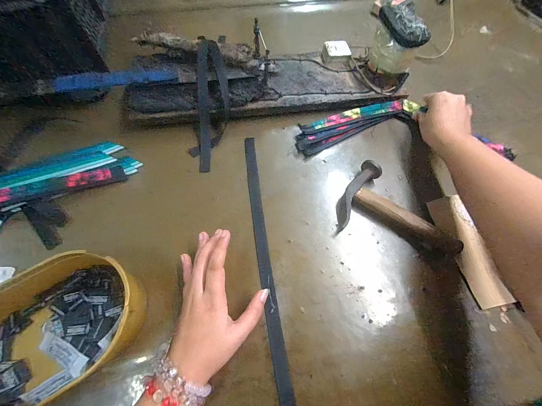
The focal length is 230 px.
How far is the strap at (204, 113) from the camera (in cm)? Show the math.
Edge pixels: (215, 41), (204, 173)
Real size across the view ~ 22.6 cm
Size in pixels = sqrt((215 - 204)**2 + (173 - 41)**2) = 132 px
Depth = focal length * real size / size in pixels = 230 * 22.6 / 132 = 39.4 cm
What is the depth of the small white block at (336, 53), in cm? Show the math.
Edge pixels: (321, 52), (351, 52)
Real size across the view ~ 6.0 cm
Size in pixels = 351 - 321 = 30 px
Depth = focal length * real size / size in pixels = 230 * 6.0 / 30 = 46.0 cm
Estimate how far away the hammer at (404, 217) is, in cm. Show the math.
Edge pixels: (336, 220), (463, 244)
Real size across the view ~ 18.8 cm
Size in pixels = sqrt((463 - 336)**2 + (244 - 220)**2) = 129 px
Depth = focal length * real size / size in pixels = 230 * 18.8 / 129 = 33.5 cm
